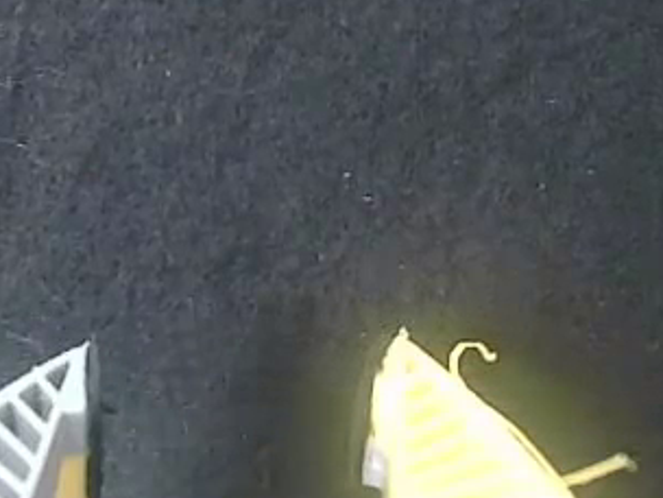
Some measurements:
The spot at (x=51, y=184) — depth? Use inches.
6 inches.
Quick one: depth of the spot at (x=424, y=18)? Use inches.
7 inches from the camera.
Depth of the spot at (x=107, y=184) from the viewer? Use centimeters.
Its depth is about 16 centimeters.
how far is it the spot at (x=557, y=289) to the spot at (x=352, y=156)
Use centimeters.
It's about 4 centimeters.
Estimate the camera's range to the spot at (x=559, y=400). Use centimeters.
Estimated at 16 centimeters.
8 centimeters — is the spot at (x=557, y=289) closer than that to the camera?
nope
